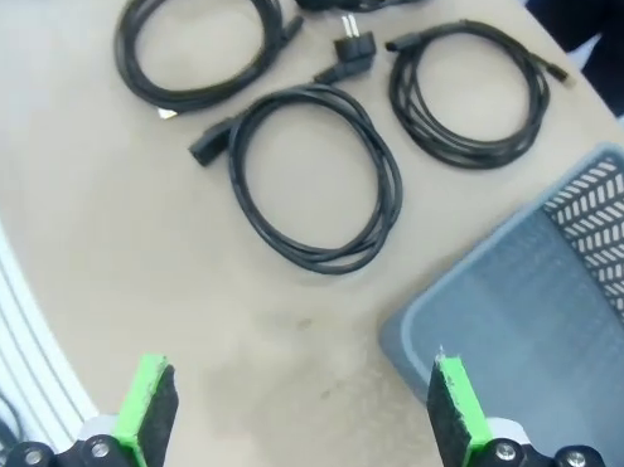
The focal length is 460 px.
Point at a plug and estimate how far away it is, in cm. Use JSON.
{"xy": [356, 50], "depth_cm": 38.5}
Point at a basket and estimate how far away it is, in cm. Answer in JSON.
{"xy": [580, 317], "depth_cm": 40.3}
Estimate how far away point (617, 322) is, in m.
0.410
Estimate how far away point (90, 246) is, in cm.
34.0
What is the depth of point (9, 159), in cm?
33.7
